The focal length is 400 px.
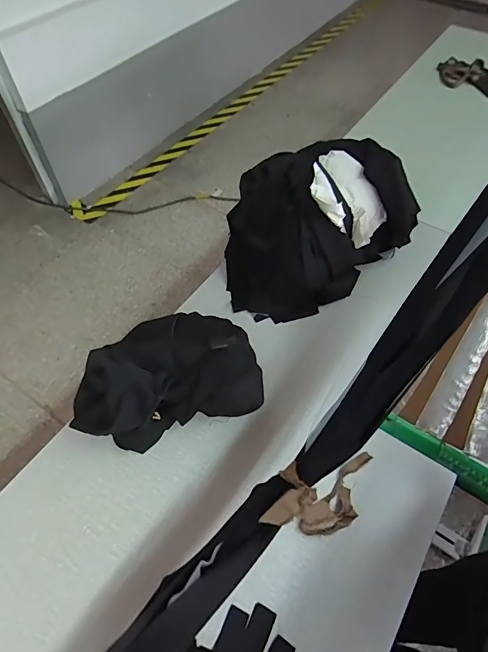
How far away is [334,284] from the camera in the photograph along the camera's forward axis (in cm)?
85.0

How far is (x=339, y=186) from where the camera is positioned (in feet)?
2.698

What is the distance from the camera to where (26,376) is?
62.04 inches

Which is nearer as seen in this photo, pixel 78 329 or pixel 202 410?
pixel 202 410

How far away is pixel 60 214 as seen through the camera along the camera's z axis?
6.860 feet

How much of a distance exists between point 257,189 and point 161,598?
0.696 metres

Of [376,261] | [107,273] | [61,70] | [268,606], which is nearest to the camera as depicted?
[268,606]

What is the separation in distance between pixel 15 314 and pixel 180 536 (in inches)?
57.88

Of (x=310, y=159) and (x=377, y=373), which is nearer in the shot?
(x=377, y=373)

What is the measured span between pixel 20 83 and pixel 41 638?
6.119 feet

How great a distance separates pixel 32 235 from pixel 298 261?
168.4 centimetres

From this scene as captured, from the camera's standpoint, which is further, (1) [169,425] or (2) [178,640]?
(1) [169,425]

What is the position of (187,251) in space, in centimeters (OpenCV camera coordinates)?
(-27.2, -36.0, 195.7)

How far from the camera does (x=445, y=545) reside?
121.8 centimetres

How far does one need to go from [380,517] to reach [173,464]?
0.349 m

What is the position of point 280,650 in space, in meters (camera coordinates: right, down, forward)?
(0.048, 0.429, 0.535)

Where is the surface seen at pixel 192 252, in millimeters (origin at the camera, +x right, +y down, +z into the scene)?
(-251, -356, 1950)

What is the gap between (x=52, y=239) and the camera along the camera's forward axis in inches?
79.39

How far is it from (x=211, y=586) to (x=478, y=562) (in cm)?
42.4

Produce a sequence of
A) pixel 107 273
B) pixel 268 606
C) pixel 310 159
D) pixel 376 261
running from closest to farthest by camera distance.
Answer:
pixel 268 606, pixel 310 159, pixel 376 261, pixel 107 273

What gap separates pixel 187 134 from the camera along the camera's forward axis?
8.101ft

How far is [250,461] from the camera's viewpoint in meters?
0.690

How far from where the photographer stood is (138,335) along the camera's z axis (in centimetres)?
68.7
